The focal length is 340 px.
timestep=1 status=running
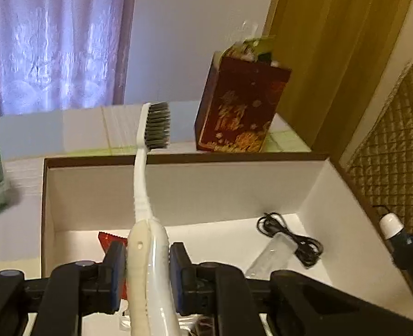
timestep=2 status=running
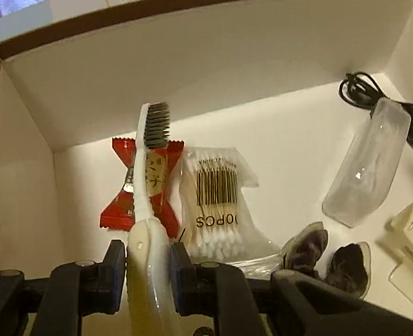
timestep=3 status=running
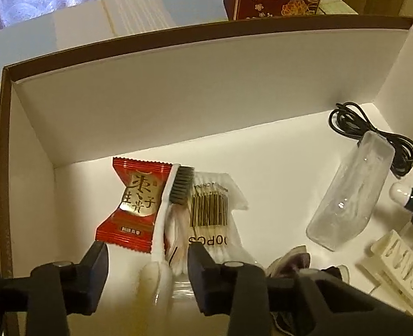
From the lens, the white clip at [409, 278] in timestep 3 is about 202 millimeters away.
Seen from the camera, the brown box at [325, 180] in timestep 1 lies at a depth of 431 millimeters.
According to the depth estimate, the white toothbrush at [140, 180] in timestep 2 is 174 millimeters from the camera.
